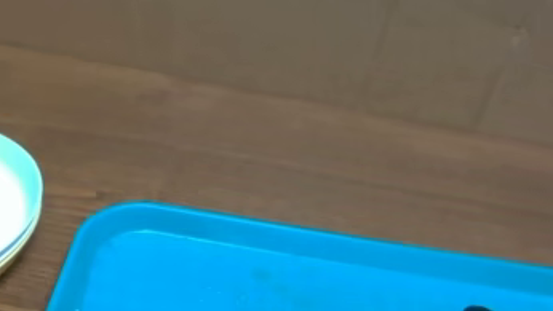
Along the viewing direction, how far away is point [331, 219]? Around 431 millimetres.
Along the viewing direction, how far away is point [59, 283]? Around 281 millimetres.
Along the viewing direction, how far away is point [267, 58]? Around 605 millimetres.
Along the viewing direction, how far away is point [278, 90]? Around 626 millimetres.
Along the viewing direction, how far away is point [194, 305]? Around 311 millimetres.
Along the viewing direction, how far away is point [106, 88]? Around 532 millimetres.
